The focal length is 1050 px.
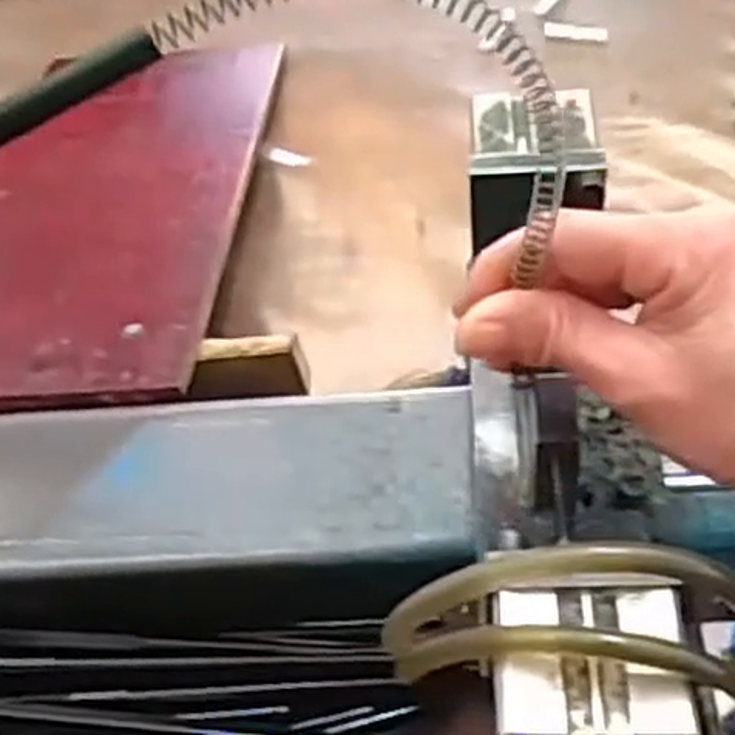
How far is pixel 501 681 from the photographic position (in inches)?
11.16

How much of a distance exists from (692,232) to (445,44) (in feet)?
1.571

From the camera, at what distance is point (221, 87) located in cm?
70.0

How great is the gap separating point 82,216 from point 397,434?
0.246 meters

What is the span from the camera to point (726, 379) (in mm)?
282

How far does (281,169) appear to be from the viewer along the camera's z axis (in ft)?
2.165

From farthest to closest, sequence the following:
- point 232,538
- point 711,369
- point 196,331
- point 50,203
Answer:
point 50,203 > point 196,331 > point 232,538 > point 711,369

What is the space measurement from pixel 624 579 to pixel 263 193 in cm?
41.5

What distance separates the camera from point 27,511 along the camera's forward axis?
16.83 inches

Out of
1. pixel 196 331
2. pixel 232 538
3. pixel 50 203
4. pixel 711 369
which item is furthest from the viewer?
pixel 50 203

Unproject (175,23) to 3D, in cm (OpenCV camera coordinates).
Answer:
(-13.8, -24.7, 75.6)

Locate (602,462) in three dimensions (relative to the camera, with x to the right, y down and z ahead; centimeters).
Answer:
(9.1, 3.7, 40.6)

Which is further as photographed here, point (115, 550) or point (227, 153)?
point (227, 153)

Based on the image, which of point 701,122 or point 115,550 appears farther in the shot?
point 701,122

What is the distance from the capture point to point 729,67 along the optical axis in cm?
66.8

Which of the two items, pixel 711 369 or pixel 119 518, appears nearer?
pixel 711 369

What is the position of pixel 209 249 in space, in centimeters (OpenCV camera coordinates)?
(-8.1, -6.1, 54.4)

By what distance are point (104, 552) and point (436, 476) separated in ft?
0.432

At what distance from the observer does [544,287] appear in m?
0.310

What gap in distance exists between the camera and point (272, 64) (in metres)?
0.716

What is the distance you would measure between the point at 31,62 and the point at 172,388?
1.285ft

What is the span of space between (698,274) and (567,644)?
0.351ft

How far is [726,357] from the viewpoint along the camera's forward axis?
0.921 feet
